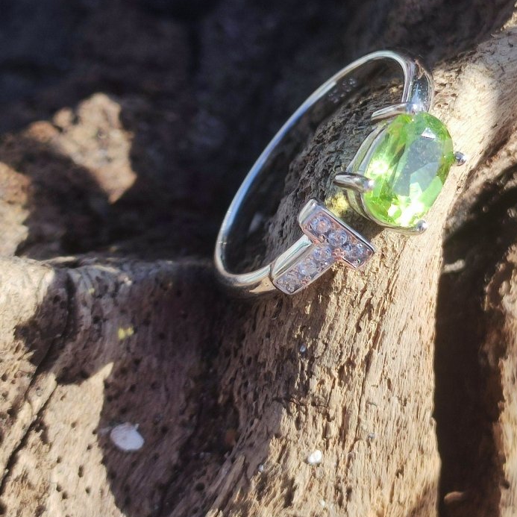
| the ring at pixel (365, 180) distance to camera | 56 millimeters. |
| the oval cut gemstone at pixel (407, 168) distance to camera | 57 millimeters. |
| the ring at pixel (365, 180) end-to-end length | 19 millimeters. |
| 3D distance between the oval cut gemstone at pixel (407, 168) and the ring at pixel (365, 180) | 3 millimeters. |
